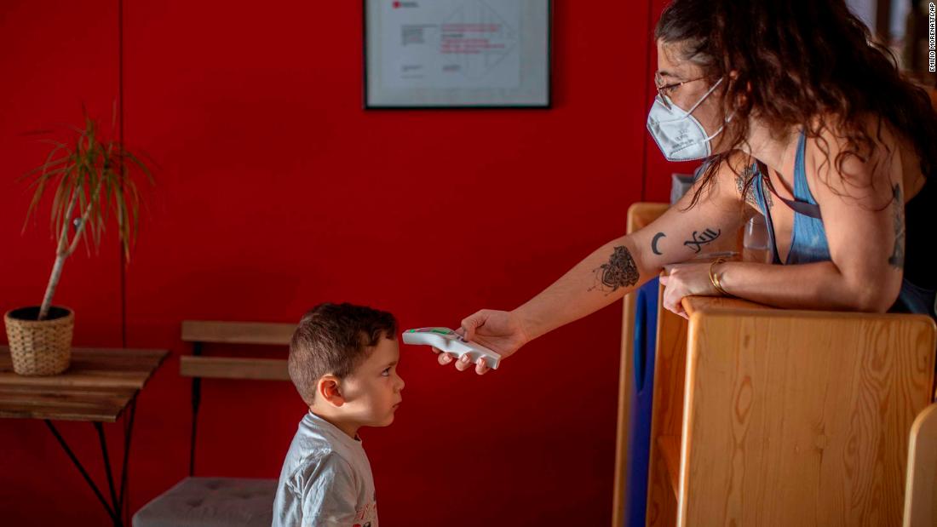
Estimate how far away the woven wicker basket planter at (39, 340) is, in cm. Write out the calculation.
Edges: (4, 324), (74, 324)
True size ≈ 19.7 cm
Size in the image = 74 - 4 = 70 px
Focal length ≈ 1010 px
Depth = focal length * true size / size in the image = 1010 * 19.7 / 70 = 284.2 cm
